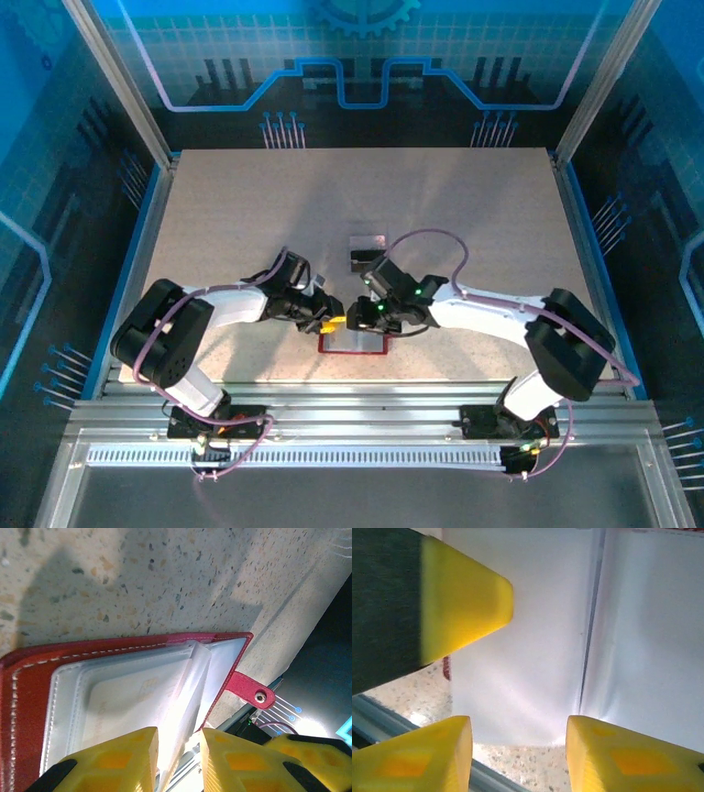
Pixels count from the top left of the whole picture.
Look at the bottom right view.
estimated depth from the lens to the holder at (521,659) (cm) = 15.1
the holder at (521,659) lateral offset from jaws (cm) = right: 0.2
